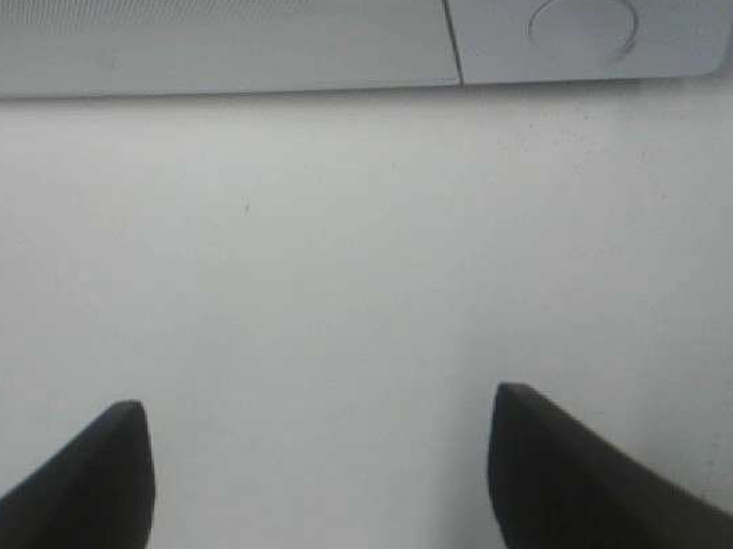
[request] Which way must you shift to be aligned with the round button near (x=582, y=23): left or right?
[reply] right
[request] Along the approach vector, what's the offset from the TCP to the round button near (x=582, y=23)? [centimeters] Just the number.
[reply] 14
